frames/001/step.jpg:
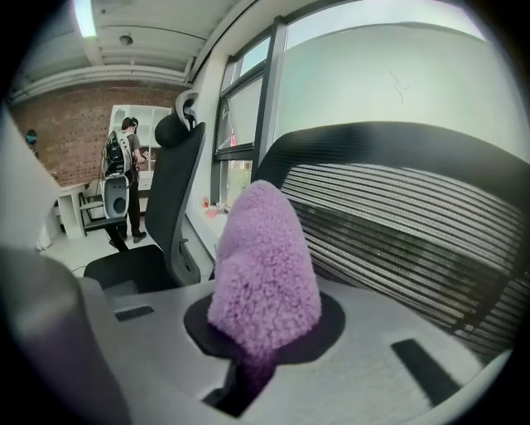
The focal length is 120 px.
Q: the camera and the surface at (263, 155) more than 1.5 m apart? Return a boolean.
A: false
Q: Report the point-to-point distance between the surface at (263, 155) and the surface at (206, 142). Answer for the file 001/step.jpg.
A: around 1.06 m
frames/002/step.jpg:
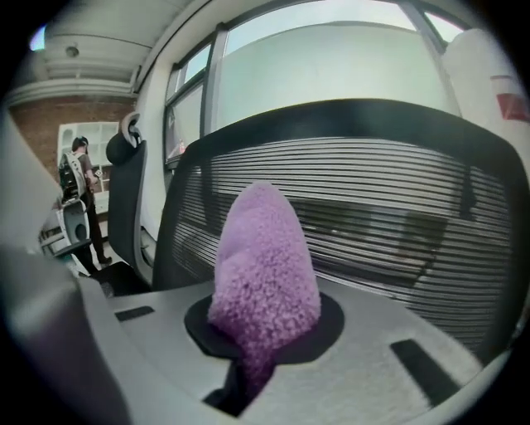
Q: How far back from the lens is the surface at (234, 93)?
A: around 0.75 m
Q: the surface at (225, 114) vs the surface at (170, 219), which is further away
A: the surface at (225, 114)
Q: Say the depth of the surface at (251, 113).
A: around 0.73 m
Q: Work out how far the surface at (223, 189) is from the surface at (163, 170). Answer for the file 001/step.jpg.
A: around 1.25 m
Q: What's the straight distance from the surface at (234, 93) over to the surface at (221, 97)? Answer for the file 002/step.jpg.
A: around 0.16 m
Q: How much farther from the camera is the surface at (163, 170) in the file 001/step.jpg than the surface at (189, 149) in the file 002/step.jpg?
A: 0.21 m
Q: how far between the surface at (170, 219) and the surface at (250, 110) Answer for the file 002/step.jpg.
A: around 0.88 m
